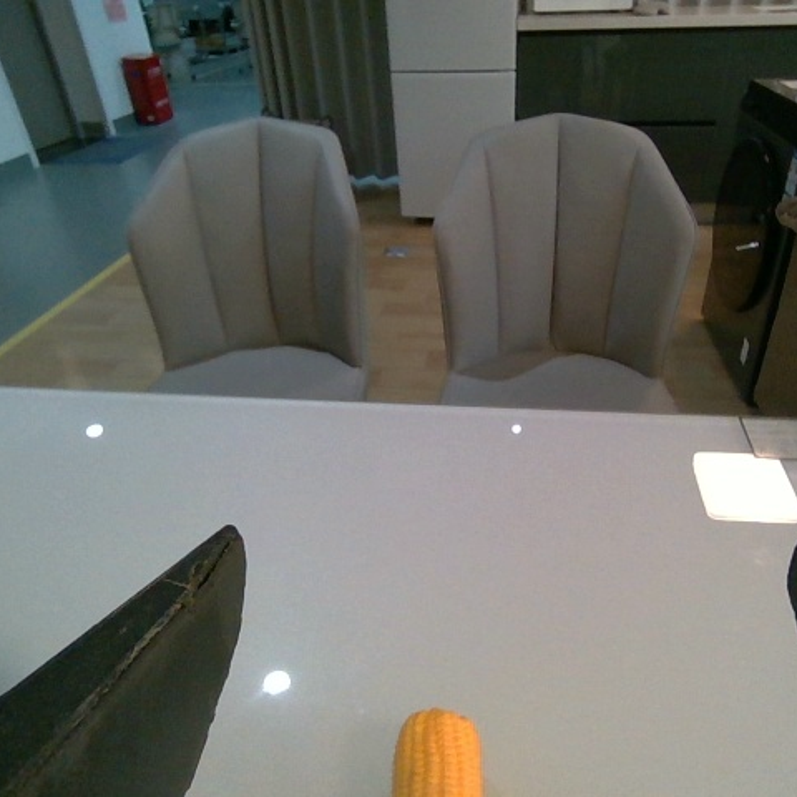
Approach-axis distance from fingertips to the corn, please. Answer in mm.
138 millimeters
Which horizontal and vertical shift centers the end effector on the corn in mm?
Left: 22 millimeters; down: 274 millimeters
